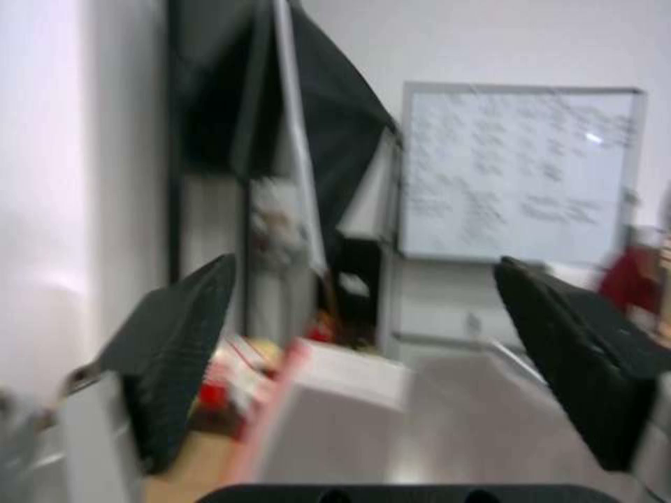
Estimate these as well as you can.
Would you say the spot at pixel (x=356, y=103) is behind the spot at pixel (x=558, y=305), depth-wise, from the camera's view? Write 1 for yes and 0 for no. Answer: 1
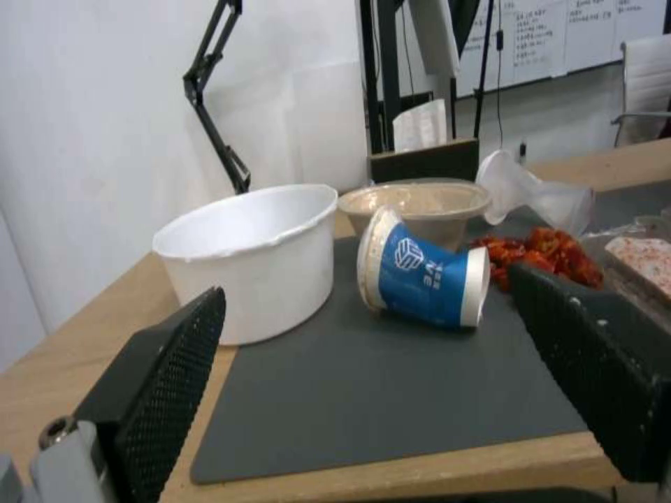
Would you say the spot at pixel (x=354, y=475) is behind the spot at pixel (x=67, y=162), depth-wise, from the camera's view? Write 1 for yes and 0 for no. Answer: 0
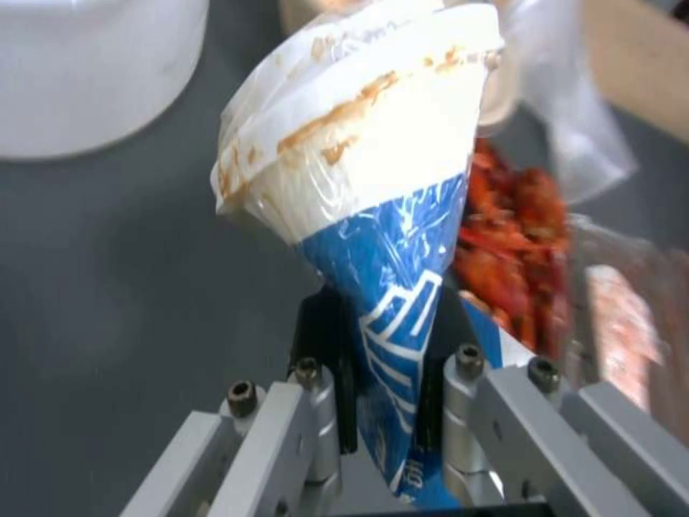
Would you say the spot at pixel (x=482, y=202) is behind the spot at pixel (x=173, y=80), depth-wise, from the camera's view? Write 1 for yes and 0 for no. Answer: 1
